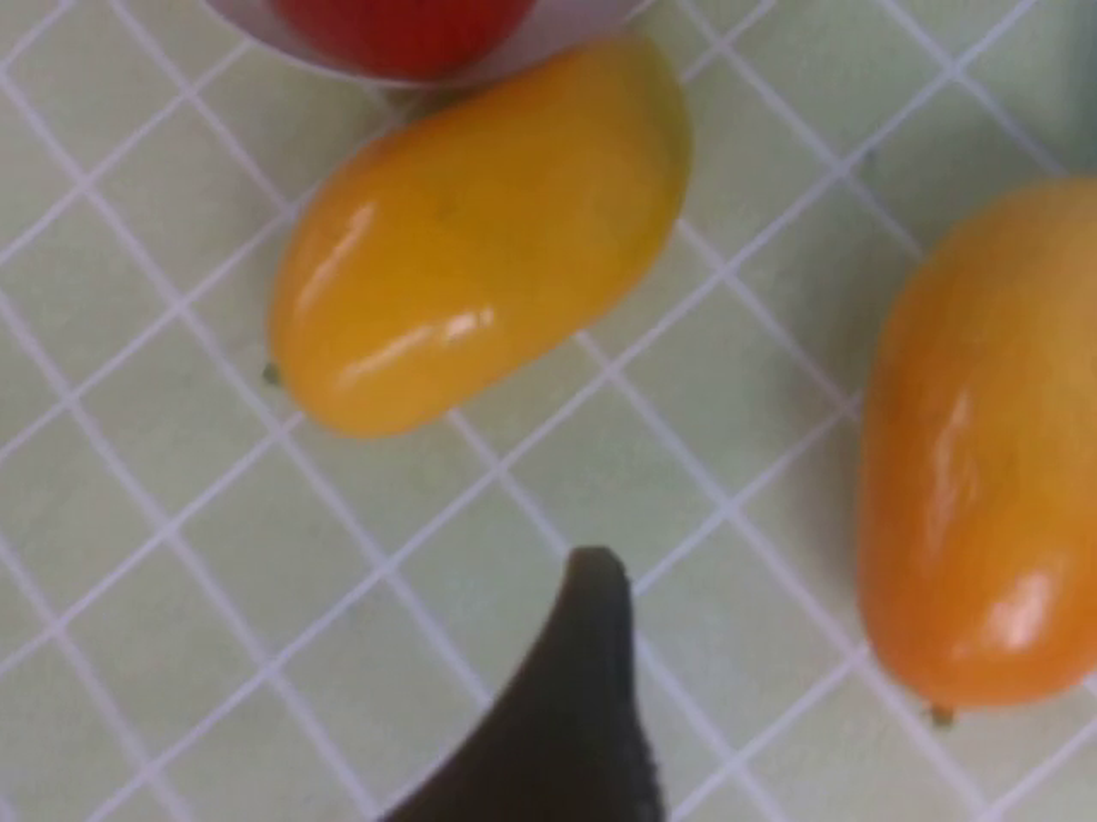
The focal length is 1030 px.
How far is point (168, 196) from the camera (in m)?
0.296
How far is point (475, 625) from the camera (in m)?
0.272
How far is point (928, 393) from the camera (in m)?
0.217
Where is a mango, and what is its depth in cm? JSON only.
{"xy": [977, 461], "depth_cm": 20.9}
